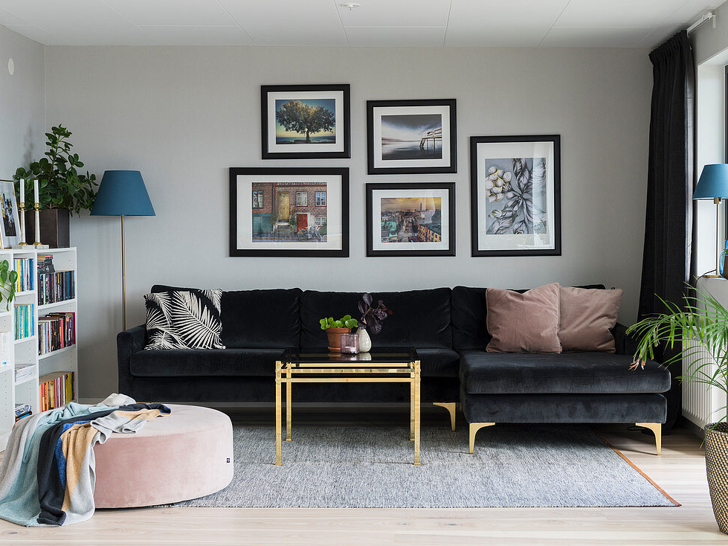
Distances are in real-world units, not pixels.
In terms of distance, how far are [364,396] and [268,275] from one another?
4.38 feet

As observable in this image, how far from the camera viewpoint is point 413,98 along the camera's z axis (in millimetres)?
5230

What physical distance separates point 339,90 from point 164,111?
132cm

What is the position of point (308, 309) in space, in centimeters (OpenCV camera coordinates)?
(-39, 25, 498)

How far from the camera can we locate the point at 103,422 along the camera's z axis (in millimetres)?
3272

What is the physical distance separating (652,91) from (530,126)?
0.89 meters

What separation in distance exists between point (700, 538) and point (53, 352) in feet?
13.1

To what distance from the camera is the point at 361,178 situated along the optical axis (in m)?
5.26

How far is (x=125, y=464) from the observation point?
3145 mm

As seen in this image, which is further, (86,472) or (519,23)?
(519,23)

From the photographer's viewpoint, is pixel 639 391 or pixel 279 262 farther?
pixel 279 262

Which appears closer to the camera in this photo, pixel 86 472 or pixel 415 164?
pixel 86 472

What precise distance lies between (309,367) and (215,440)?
28.5 inches

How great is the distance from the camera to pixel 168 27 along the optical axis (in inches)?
187

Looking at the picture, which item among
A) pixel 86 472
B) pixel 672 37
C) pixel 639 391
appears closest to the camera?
pixel 86 472

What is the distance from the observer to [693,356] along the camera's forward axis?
4.34m

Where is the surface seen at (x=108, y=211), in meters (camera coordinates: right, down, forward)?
(-1.78, -0.43, 4.90)

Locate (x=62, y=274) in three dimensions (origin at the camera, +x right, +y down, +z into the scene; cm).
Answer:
(-211, 1, 491)

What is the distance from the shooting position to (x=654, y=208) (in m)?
4.96

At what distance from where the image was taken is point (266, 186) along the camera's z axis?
5.26 m

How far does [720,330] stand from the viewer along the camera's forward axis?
120 inches

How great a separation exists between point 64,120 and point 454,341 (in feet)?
10.9

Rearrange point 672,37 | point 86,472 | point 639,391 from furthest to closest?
point 672,37, point 639,391, point 86,472
